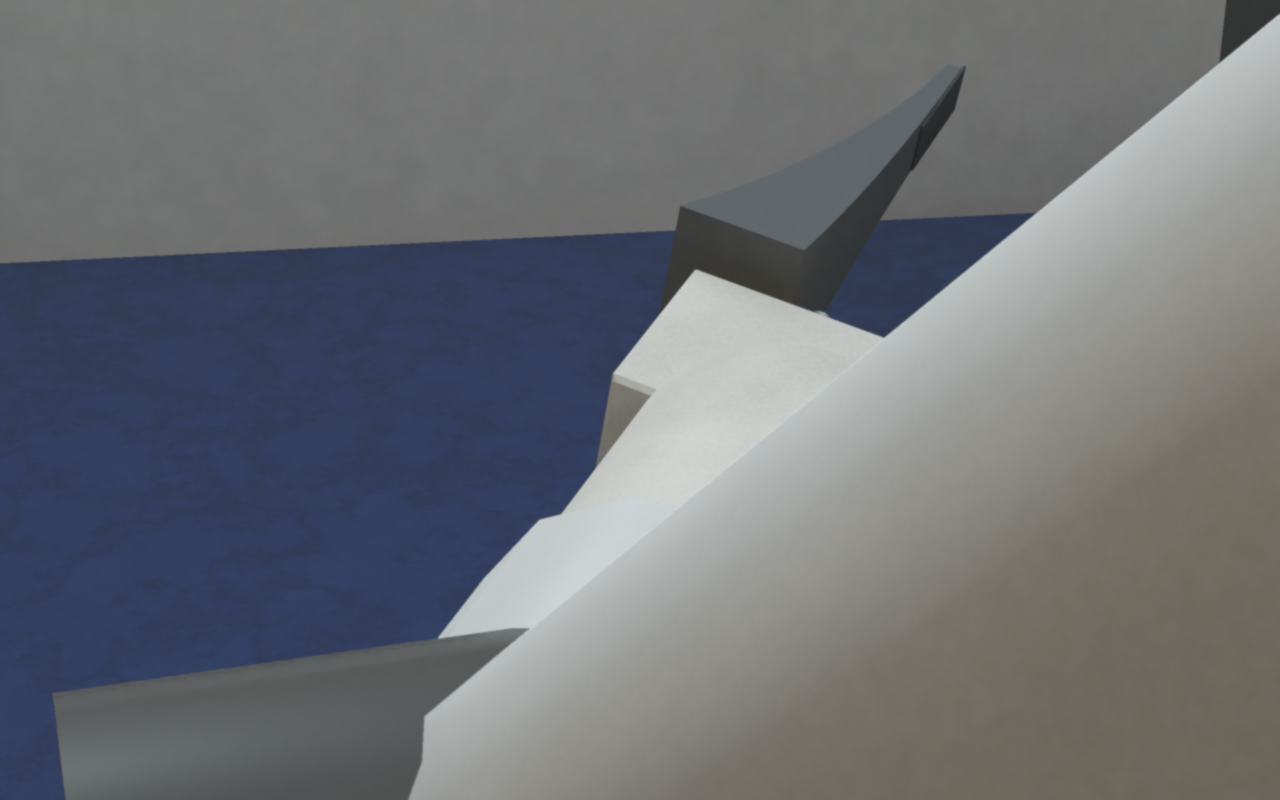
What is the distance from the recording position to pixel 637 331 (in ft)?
9.604

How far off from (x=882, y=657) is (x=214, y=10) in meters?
2.902

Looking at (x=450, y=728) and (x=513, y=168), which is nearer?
(x=450, y=728)

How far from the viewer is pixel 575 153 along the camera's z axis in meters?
3.179

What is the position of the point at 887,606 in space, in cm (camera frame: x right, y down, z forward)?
(2.4, 2.0, 22.9)

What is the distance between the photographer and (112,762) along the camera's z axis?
29.7 cm

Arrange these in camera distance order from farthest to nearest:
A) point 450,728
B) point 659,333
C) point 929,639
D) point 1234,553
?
1. point 659,333
2. point 450,728
3. point 929,639
4. point 1234,553

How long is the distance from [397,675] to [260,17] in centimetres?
281.0

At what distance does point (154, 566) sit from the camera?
238.0cm

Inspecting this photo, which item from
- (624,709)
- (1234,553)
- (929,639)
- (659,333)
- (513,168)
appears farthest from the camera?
(513,168)

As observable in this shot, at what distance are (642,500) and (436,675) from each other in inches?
2.50

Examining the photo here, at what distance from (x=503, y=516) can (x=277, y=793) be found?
219.2cm

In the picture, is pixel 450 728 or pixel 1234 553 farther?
pixel 450 728

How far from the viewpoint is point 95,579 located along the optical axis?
2.355 metres

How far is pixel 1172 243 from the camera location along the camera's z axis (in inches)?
8.19

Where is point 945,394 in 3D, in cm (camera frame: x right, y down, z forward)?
(3.0, -0.1, 22.8)

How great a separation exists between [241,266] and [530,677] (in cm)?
289.0

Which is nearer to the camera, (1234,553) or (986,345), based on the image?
(1234,553)

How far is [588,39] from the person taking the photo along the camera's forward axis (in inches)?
122.63

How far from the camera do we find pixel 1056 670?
8.51 inches

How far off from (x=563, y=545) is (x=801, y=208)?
14.3cm

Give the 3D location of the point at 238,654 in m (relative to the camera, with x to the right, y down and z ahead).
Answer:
(-0.378, 0.240, 2.226)

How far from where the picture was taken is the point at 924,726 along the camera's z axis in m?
0.227
